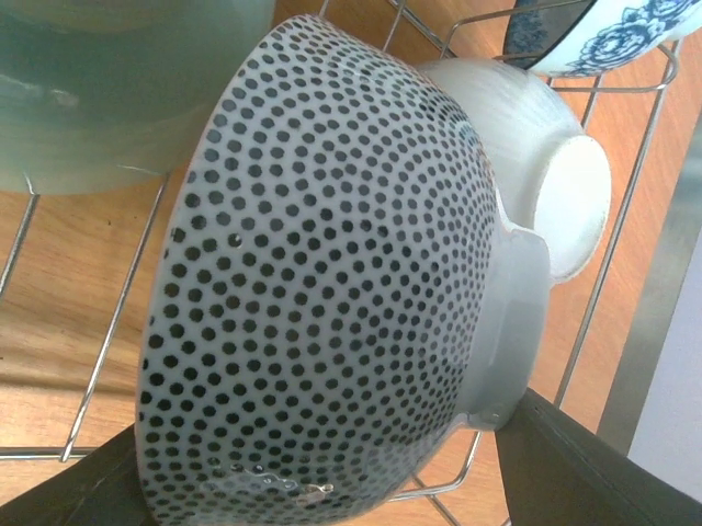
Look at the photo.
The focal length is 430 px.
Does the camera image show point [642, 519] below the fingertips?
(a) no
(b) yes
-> (b)
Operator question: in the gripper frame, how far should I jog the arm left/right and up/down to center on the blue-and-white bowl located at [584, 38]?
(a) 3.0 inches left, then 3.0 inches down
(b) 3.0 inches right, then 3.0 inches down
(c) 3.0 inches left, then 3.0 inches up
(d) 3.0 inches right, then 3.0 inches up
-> (d)
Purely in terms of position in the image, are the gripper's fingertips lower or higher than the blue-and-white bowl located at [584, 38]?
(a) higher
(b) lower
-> (b)
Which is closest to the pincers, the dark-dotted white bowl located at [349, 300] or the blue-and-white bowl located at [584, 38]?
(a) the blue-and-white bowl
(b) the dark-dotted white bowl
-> (b)
